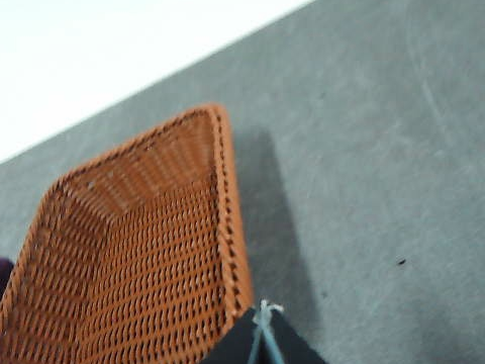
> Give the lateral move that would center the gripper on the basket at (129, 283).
left 0.113 metres
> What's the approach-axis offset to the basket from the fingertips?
0.222 metres
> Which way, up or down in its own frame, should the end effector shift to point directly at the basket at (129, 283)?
down
